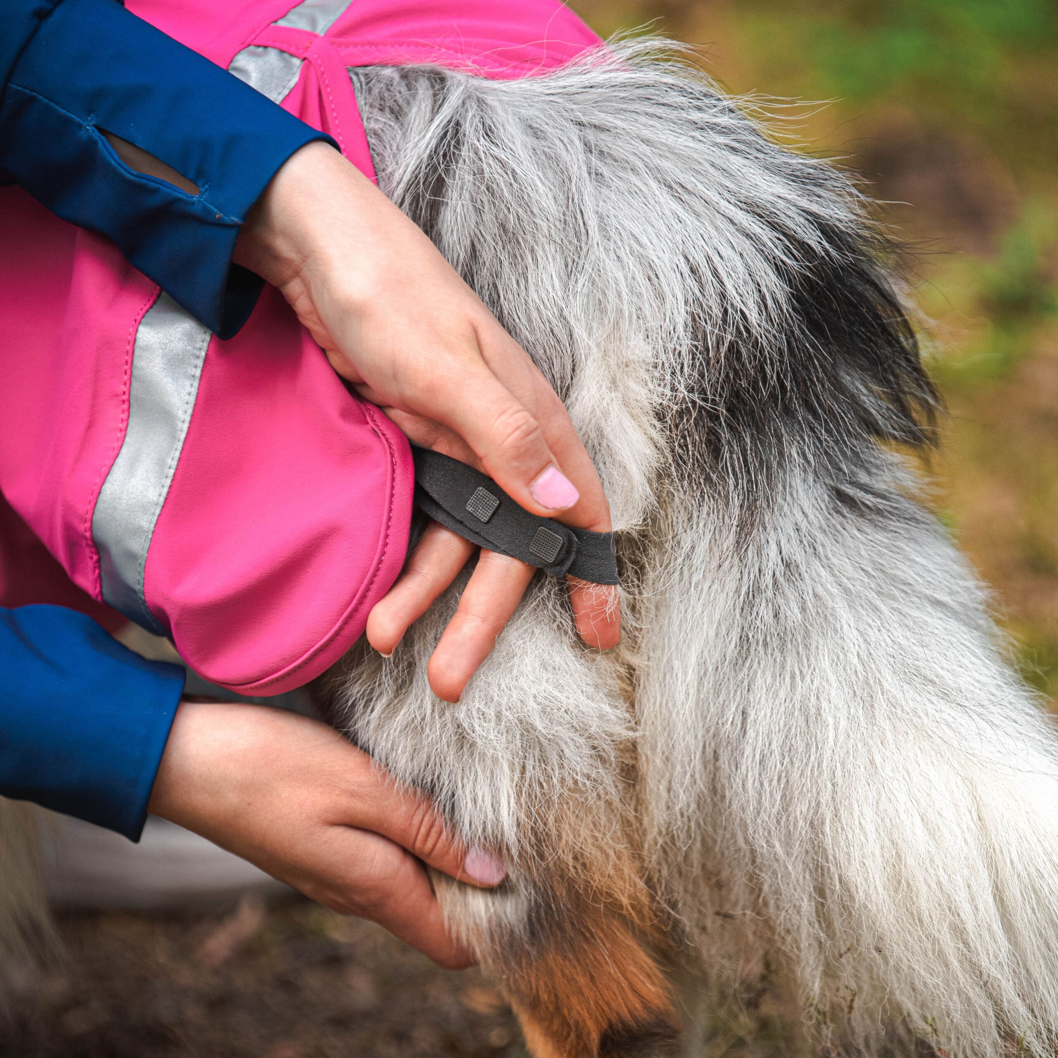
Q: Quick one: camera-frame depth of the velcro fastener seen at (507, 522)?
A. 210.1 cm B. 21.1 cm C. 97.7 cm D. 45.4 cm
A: D
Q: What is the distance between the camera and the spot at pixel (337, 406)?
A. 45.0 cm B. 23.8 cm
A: A
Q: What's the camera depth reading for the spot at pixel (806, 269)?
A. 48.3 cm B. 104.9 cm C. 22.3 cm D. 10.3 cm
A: A
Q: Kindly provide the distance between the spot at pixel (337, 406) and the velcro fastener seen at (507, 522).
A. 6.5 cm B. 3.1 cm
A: A
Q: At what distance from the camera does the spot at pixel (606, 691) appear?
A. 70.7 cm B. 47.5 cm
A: B
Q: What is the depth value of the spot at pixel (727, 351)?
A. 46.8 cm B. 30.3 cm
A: A
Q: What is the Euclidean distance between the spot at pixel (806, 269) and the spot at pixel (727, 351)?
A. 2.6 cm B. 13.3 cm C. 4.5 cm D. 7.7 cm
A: C
